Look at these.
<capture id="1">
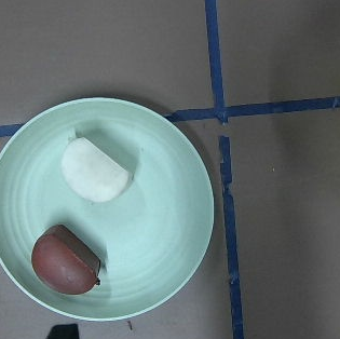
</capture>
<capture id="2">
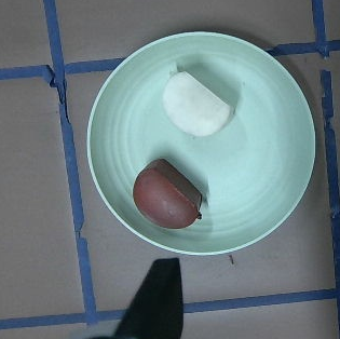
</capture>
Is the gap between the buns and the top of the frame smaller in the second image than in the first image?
yes
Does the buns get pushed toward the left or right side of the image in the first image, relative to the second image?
left
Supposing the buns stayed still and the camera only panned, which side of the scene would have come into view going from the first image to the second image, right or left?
left
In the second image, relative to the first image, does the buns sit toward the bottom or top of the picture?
top
